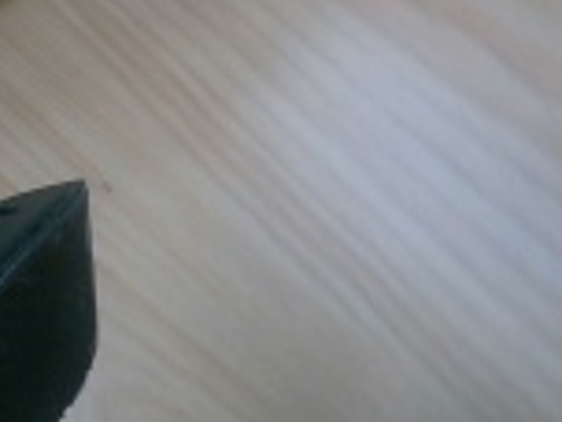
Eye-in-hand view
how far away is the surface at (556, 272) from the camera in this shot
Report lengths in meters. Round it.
0.16
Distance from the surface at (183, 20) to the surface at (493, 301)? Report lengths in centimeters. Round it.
11
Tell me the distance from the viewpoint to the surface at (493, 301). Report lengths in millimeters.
155
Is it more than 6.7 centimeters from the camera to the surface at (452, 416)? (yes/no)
Yes.
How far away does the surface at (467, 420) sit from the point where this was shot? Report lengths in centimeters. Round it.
14
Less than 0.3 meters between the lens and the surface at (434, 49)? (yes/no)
Yes.
